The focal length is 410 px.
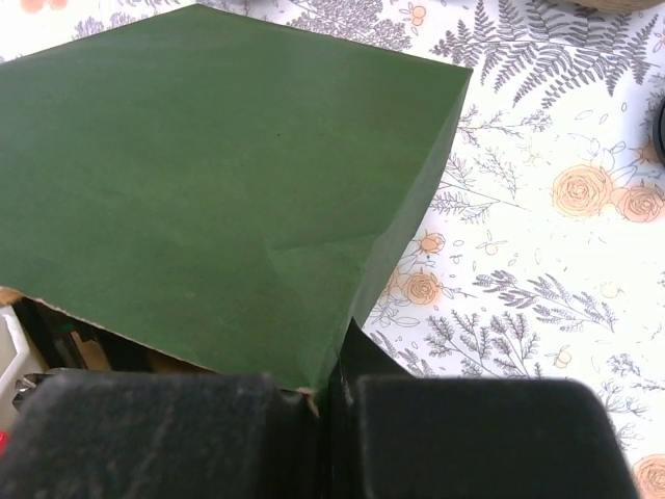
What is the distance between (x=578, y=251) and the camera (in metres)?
0.308

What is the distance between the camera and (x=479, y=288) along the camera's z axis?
1.082ft

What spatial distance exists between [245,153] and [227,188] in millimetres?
19

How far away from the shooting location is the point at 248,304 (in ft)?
0.335

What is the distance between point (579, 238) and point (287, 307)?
0.945 ft

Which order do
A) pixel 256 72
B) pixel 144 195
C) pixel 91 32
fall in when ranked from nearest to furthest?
1. pixel 144 195
2. pixel 256 72
3. pixel 91 32

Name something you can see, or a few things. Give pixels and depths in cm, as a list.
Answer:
- bag [208, 178]: 13.6 cm

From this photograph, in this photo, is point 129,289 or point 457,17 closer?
point 129,289

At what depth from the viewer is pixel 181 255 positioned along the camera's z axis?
0.114 meters

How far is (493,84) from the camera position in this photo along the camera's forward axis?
0.324m

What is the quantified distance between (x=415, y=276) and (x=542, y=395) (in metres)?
0.317

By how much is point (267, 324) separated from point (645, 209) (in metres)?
0.318

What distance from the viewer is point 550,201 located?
1.027 feet

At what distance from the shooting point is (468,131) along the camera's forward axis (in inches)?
12.98

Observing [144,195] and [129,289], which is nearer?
[129,289]

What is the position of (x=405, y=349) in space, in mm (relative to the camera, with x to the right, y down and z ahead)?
(62, 82, 348)

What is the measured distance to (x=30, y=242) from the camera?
0.116 meters

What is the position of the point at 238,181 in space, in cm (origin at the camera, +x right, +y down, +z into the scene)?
(-3.1, -2.4, 13.5)
